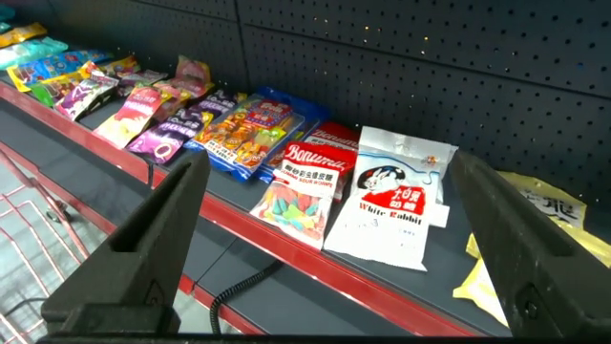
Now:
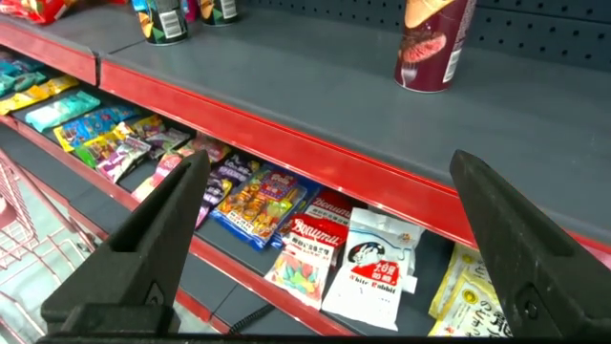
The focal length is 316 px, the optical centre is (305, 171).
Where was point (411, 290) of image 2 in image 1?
[442, 224]
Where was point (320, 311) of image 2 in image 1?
[322, 251]
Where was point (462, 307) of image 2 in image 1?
hidden
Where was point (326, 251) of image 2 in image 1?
[330, 177]
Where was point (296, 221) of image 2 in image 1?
[290, 147]
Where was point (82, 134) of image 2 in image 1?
[41, 73]
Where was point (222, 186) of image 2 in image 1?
[202, 119]
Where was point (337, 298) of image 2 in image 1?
[343, 230]
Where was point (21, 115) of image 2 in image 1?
out of view
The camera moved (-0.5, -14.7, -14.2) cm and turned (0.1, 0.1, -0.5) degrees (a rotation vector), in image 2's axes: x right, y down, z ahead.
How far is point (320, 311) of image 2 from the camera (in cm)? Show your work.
In image 1: (322, 251)
Lens distortion: small
Without the rotation = (322, 251) rotated by (-0.1, -0.1, 0.5) degrees = (321, 252)
Shift in y = 252 − 311 = -59 px
Pixels from centre = 252 − 171 = 81 px
Depth = (focal length × move down − pixels from centre × move ahead) ÷ shift = (316 × (-14.7) − 81 × (-14.2)) ÷ (-59) = (-4645.2 − (-1150.2)) ÷ (-59) = -3495 ÷ (-59) = 59.2 cm
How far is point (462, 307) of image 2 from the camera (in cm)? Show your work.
In image 1: hidden, so can't triangulate
Estimated depth ≈ 55.9 cm
